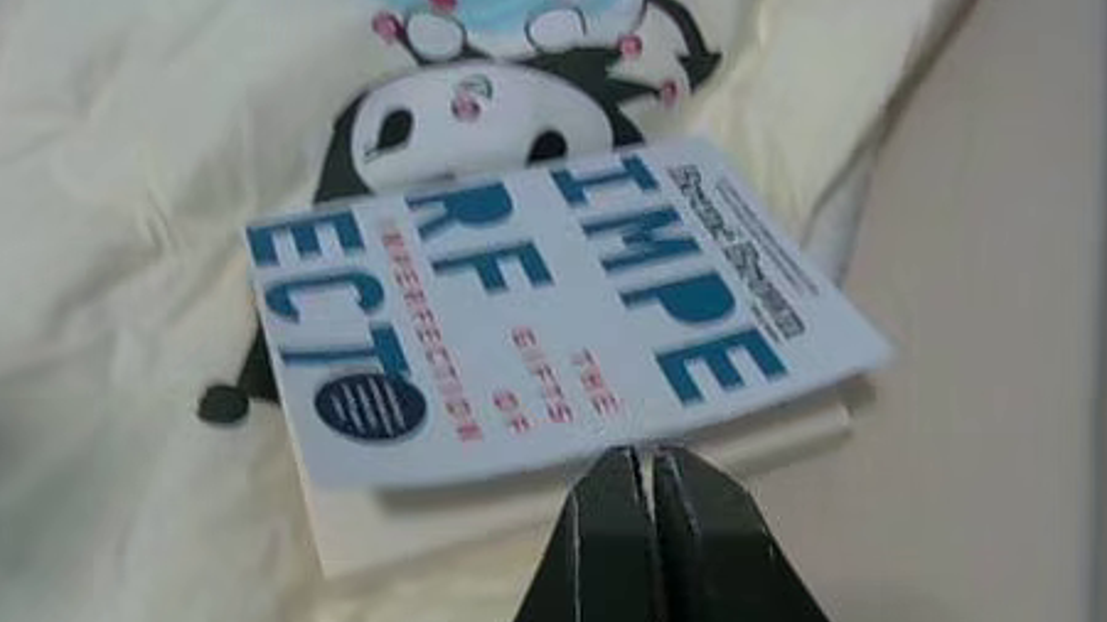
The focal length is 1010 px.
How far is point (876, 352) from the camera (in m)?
0.339
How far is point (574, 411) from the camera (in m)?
0.324
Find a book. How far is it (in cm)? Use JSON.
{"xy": [539, 313], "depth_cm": 35.3}
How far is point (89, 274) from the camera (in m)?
0.356
